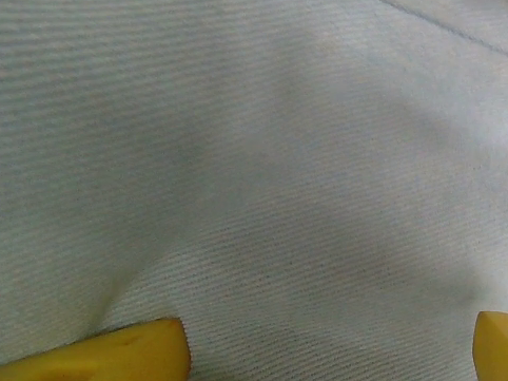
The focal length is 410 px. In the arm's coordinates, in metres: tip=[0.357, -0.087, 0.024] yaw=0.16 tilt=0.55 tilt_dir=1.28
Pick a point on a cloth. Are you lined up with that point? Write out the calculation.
Cloth: pixel (313, 144)
Where the gripper would land: (318, 328)
Gap right in the picture ≈ -0.001 m
Gap up in the picture ≈ 0.044 m
Picture right, in the arm's axes = (cos(yaw), sin(yaw)) = (cos(0.16), sin(0.16)) = (0.987, 0.159)
Picture up, in the arm's axes = (-sin(yaw), cos(yaw)) = (-0.159, 0.987)
Move = gap right × picture right + gap up × picture up = -0.001 × (0.987, 0.159) + 0.044 × (-0.159, 0.987) = (-0.008, 0.043) m
Goal = tip + move = (0.357, -0.087) + (-0.008, 0.043) = (0.349, -0.044) m
Length of the move = √((-0.008)² + 0.043²) = 0.044 m
Lined up (within 0.02 m)? 0.044 ≥ 0.02, so no
